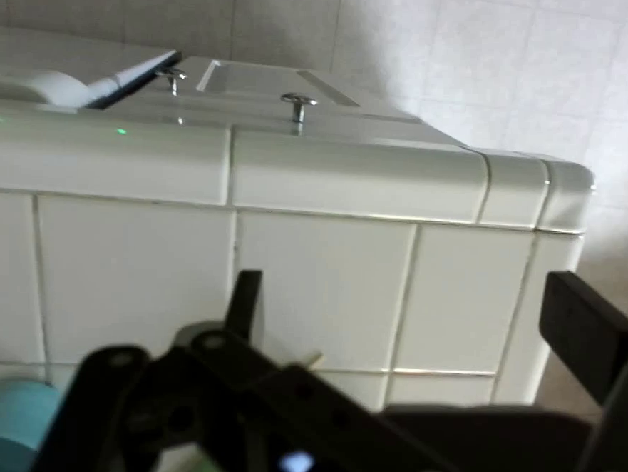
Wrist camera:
The spot at pixel (x=157, y=65) appears at a camera distance of 77.9 centimeters.
Straight-line distance, the spot at pixel (x=307, y=13) to the spot at pixel (x=157, y=65): 50.6 centimeters.
Taking depth into account, the spot at pixel (x=552, y=86) and the spot at pixel (x=348, y=290) are 120.6 centimeters apart.
The photo places the spot at pixel (x=184, y=208) at a depth of 29.8 centimeters.
Between the spot at pixel (x=171, y=183) and the spot at pixel (x=552, y=86), the one that lies farther from the camera is the spot at pixel (x=552, y=86).
